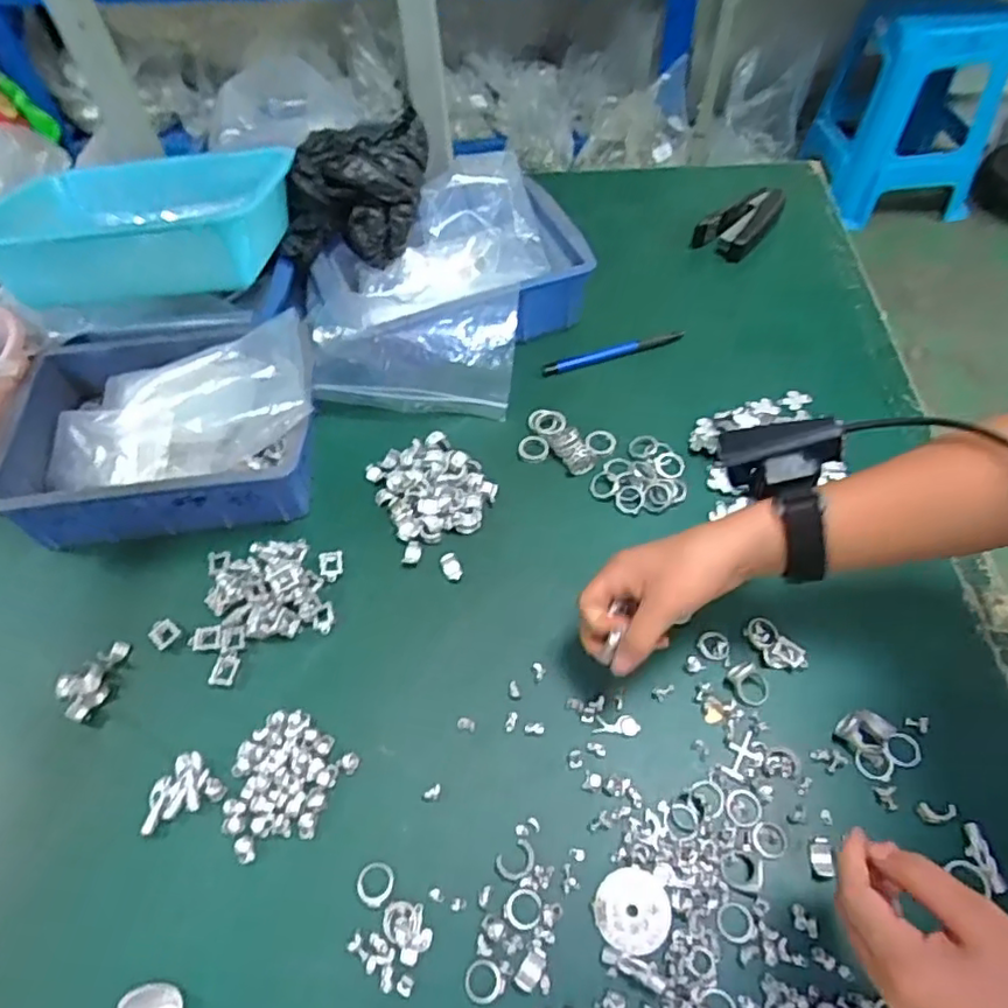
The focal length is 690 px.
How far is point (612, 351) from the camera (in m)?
0.660
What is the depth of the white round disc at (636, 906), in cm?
40.1
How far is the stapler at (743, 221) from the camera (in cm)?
75.7
